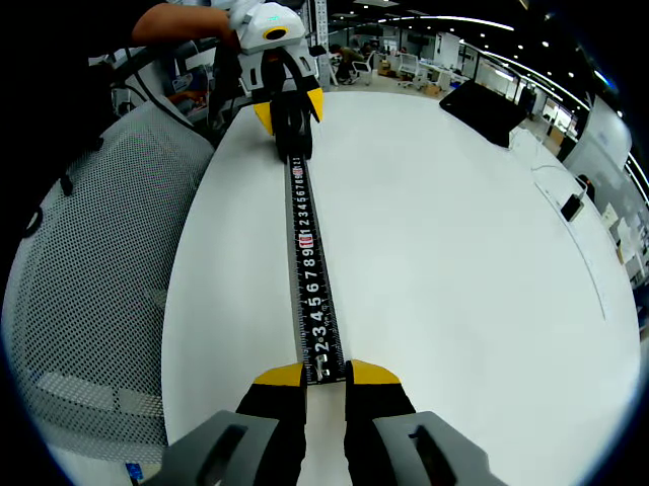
1. Could you tell me how far apart pixel (361, 362) and pixel (431, 304) really are?
8.3 cm.
2. Checking: how far is pixel (265, 311) from my camera right now?
15.2 cm.
3. For this image, determine the depth of pixel (355, 160).
25.1 cm.
